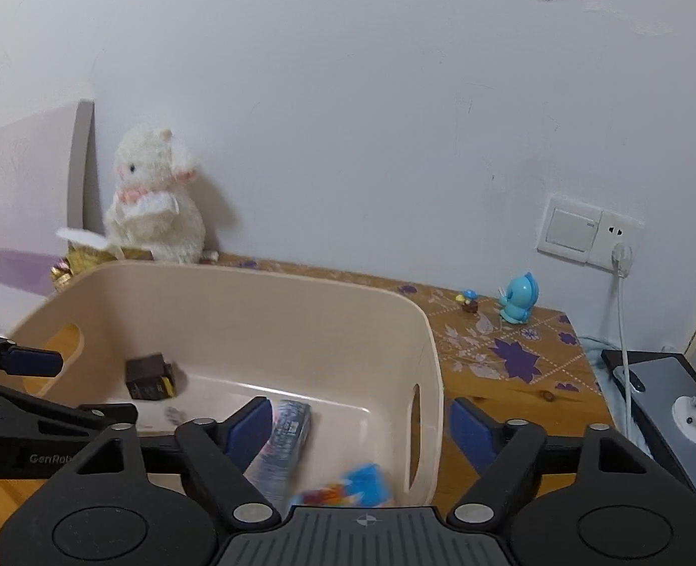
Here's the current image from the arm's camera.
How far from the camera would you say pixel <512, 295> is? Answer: 47.6 centimetres
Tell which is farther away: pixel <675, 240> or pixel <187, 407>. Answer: Pixel <675, 240>
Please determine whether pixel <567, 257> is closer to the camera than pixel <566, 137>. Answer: No
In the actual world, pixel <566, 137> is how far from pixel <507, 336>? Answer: 29.4 centimetres
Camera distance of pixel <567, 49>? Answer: 37.3 centimetres
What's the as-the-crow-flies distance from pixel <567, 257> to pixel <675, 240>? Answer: 21.4 centimetres
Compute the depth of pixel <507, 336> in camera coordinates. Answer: 45.6 centimetres
